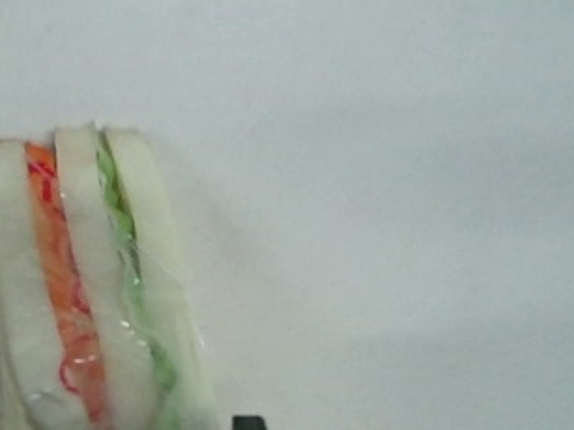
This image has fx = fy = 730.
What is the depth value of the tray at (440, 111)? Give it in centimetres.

25.6 centimetres.

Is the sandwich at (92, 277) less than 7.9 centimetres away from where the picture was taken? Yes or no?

No.

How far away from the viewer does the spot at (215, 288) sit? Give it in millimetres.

238 millimetres.

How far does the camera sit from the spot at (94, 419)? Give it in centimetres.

14.8 centimetres.

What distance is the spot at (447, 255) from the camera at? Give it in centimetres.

26.1 centimetres.

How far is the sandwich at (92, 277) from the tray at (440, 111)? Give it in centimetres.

14.1 centimetres.

